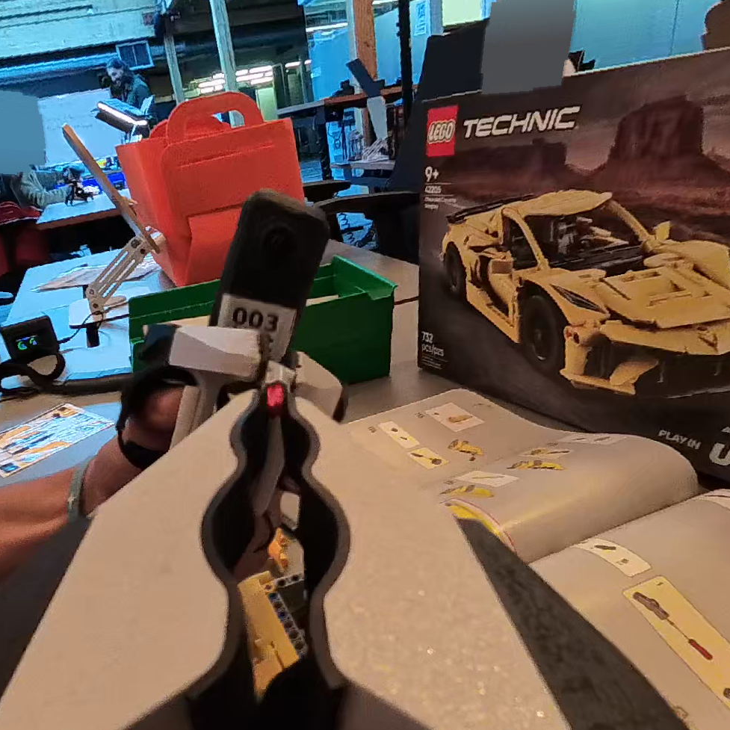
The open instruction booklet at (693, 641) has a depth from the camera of 0.303 m.
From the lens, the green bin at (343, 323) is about 0.650 m away.
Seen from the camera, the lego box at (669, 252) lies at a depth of 0.457 m.
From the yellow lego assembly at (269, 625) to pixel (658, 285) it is 0.356 m.
